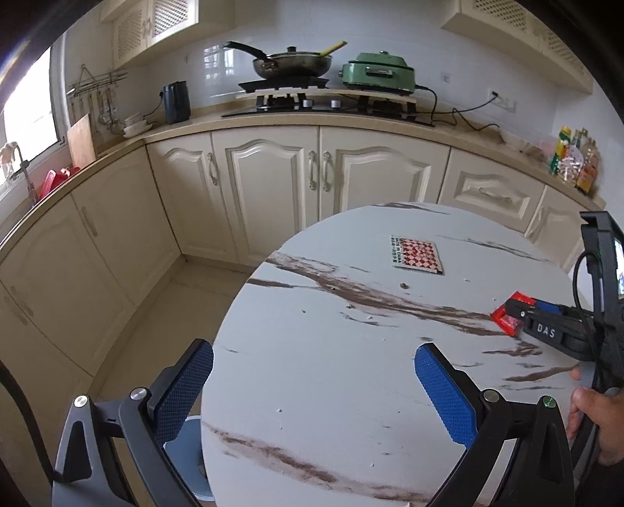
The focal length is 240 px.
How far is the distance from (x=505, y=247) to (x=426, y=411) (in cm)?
28.7

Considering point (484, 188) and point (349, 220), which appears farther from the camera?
point (484, 188)

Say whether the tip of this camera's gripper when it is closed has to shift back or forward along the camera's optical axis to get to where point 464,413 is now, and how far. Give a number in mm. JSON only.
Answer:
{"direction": "back", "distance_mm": 72}

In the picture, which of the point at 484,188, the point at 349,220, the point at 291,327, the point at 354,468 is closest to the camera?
the point at 354,468

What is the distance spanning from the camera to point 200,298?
108.5 cm

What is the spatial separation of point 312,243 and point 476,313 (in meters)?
0.19

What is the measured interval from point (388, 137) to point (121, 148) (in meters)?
0.96

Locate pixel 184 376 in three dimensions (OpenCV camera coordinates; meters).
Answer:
(-0.045, 0.036, 0.074)

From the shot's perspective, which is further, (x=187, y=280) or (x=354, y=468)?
(x=187, y=280)

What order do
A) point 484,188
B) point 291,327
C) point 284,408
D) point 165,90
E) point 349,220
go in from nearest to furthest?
1. point 284,408
2. point 291,327
3. point 349,220
4. point 484,188
5. point 165,90

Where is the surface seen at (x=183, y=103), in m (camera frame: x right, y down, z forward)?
(-0.613, -0.808, 0.858)

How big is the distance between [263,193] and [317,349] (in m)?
0.76

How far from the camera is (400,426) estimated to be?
0.451 ft

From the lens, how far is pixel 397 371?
0.555 ft

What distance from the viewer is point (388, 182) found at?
70.1 cm

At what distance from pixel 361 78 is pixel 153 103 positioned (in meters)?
1.33

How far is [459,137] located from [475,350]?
2.124ft

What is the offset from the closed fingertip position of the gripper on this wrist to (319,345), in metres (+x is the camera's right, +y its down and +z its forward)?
(0.006, 0.022, 0.058)

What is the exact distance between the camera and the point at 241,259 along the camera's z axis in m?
1.10

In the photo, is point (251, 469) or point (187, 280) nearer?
point (251, 469)

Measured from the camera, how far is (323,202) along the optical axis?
808mm

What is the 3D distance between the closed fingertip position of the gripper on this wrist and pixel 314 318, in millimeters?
77

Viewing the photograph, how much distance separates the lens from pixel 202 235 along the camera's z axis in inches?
41.65

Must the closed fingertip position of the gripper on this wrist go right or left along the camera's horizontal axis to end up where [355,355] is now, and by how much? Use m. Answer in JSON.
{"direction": "right", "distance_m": 0.034}

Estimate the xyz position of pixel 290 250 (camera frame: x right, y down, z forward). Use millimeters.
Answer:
(-24, -25, 274)

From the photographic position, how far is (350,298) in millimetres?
222

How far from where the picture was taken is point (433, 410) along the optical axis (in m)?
0.14
